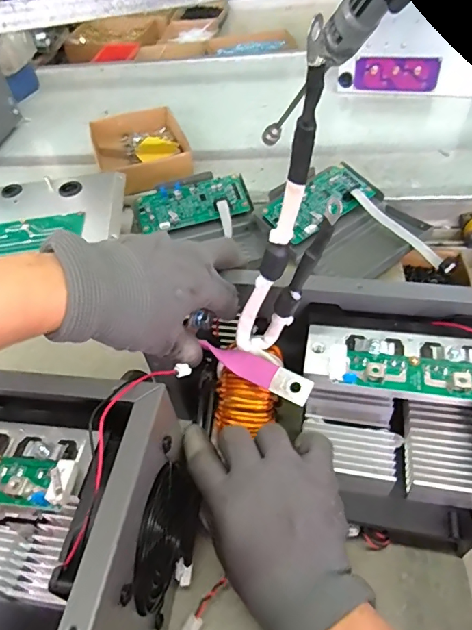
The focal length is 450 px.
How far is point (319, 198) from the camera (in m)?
0.55
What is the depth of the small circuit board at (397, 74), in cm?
78.4
